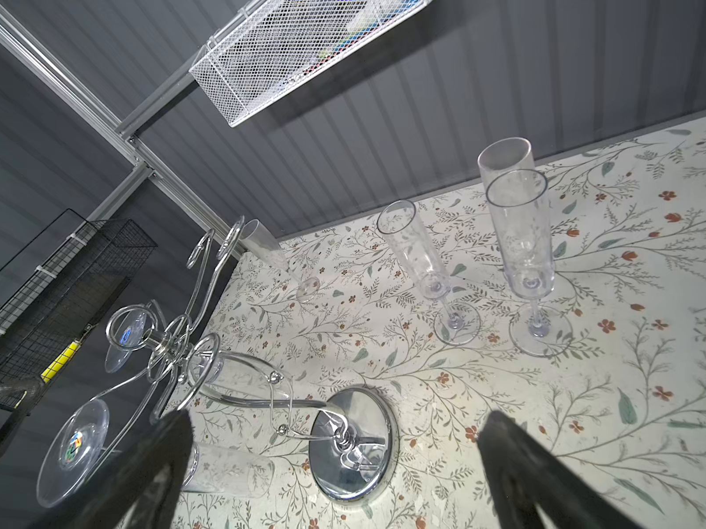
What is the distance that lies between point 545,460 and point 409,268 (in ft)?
0.957

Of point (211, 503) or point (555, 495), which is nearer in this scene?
point (555, 495)

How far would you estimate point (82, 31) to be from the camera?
58.8cm

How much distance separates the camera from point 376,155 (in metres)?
0.689

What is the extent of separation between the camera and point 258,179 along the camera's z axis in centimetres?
81.2

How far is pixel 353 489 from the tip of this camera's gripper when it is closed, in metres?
0.390

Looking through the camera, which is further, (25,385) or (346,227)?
(346,227)

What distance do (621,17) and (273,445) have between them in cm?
82.5

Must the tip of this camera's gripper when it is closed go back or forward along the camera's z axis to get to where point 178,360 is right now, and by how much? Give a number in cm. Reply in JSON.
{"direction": "forward", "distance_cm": 14.9}

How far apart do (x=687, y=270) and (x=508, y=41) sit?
38.9 cm

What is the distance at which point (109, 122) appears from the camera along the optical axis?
0.735m

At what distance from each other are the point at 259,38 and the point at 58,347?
64.4 cm

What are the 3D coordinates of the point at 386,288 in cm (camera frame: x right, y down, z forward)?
(6.5, 4.4, 60.3)

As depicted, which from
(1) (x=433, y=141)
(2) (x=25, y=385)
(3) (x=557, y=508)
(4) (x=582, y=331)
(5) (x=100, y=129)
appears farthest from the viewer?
(5) (x=100, y=129)

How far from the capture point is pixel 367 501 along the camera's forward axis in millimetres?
404

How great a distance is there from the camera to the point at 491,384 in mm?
413

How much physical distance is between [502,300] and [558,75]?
1.201ft

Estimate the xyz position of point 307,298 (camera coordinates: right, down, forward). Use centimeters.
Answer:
(-11.2, 7.5, 70.4)

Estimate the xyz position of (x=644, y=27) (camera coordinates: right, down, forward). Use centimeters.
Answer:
(41.8, -32.0, 44.7)

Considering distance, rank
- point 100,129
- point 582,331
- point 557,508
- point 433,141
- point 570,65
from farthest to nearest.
point 100,129
point 433,141
point 570,65
point 582,331
point 557,508

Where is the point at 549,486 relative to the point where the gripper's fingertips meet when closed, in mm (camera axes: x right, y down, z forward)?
(50, -2, -26)

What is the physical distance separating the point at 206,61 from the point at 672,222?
712mm

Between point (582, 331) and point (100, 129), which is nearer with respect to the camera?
point (582, 331)

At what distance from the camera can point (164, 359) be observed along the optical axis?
0.242 m

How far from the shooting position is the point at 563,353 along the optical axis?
393 millimetres

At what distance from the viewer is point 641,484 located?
0.303 meters

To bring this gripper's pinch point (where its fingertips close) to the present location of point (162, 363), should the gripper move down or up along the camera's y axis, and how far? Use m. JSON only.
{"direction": "down", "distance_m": 0.029}
